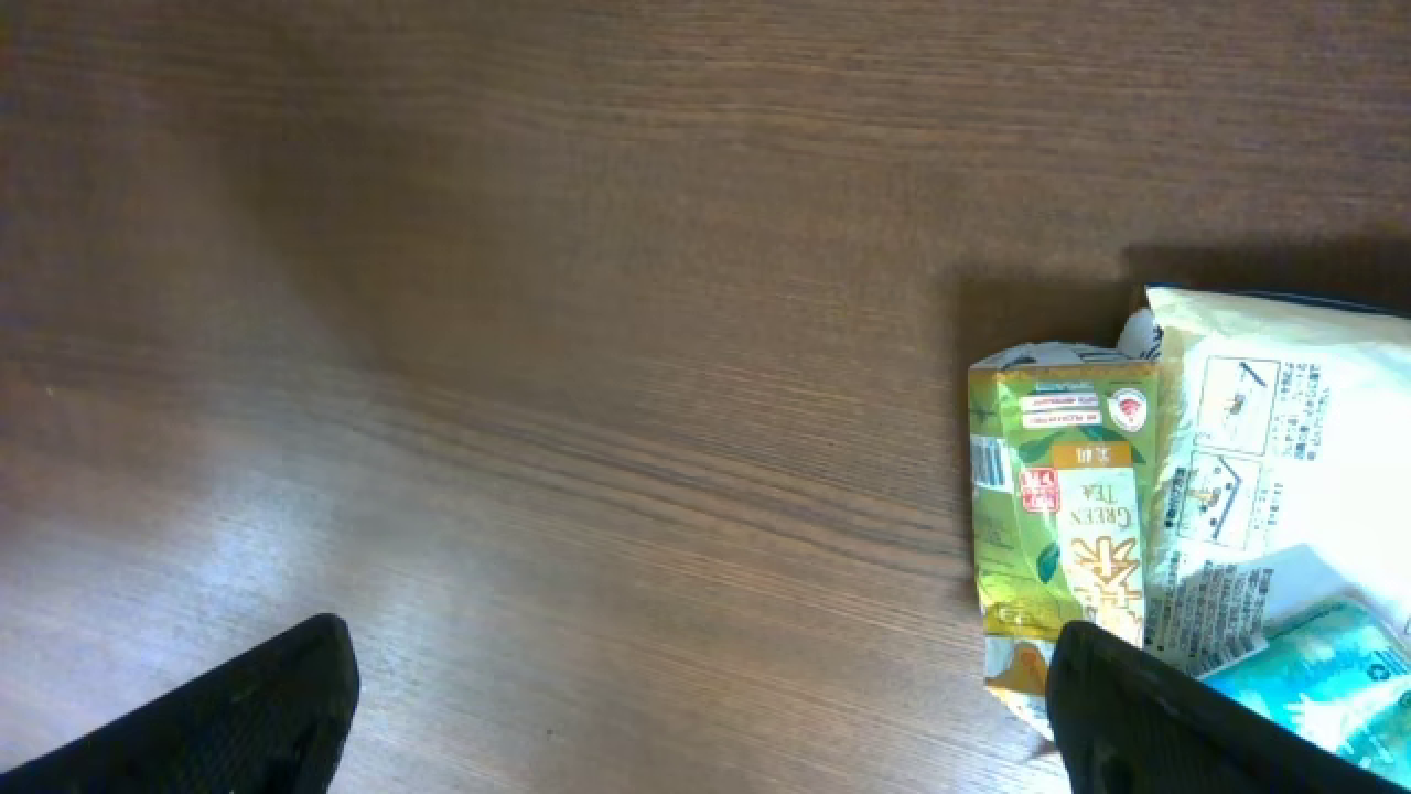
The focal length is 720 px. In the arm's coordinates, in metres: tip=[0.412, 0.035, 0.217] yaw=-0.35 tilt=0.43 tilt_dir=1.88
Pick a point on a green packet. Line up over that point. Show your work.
Green packet: at (1061, 395)
Where the gripper would land: (843, 431)
Offset right in the picture ≈ 0.076 m
Offset up in the picture ≈ 0.022 m
Picture right, in the arm's axes = (cos(yaw), sin(yaw)) = (cos(-0.35), sin(-0.35)) = (0.939, -0.343)
Picture up, in the arm's axes = (-sin(yaw), cos(yaw)) = (0.343, 0.939)
Move = offset right * picture right + offset up * picture up = 0.076 * (0.939, -0.343) + 0.022 * (0.343, 0.939) = (0.079, -0.005) m
Goal = tip + move = (0.412, 0.035) + (0.079, -0.005) = (0.491, 0.030) m
Length of the move = sqrt(0.079^2 + (-0.005)^2) = 0.079 m
Lined up to begin with (within 0.02 m)? 0.079 >= 0.02, so no
